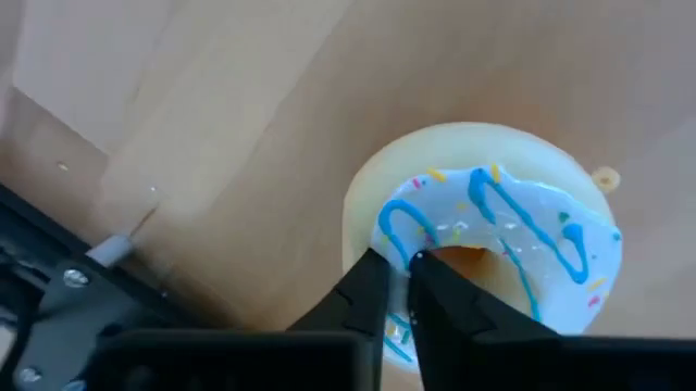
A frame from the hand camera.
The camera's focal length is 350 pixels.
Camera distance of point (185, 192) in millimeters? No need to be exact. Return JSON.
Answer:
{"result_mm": 138}
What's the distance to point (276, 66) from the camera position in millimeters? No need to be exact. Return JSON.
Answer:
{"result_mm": 112}
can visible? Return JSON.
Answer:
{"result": false}
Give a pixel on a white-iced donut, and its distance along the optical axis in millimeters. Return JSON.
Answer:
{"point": [491, 244], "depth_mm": 89}
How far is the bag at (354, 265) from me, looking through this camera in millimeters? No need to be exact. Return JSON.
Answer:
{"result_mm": null}
